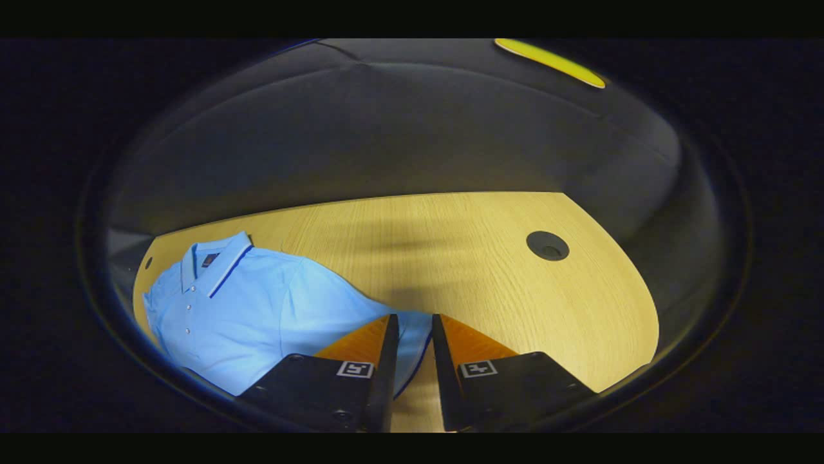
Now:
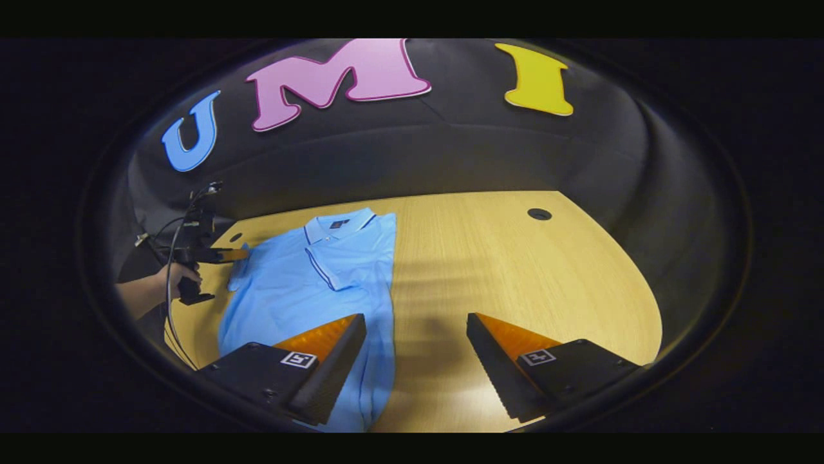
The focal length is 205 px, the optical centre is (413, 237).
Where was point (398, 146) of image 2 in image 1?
[274, 117]
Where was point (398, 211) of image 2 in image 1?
[286, 236]
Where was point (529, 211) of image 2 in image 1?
[530, 239]
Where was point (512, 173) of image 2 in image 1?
[499, 163]
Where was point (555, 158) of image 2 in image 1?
[570, 145]
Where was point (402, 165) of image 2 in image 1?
[288, 151]
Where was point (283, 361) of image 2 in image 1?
on the gripper
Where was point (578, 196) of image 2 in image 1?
[585, 203]
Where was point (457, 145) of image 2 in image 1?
[390, 104]
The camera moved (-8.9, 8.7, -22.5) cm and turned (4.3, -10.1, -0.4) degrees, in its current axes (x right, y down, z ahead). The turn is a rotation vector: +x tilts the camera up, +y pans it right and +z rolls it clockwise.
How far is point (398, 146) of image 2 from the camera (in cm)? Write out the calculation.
In image 1: (274, 117)
Lens distortion: too large to triangulate
Depth by eye ≈ 40.7 cm
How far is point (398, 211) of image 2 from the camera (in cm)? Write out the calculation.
In image 1: (286, 236)
Lens distortion: too large to triangulate
Depth by eye ≈ 48.5 cm
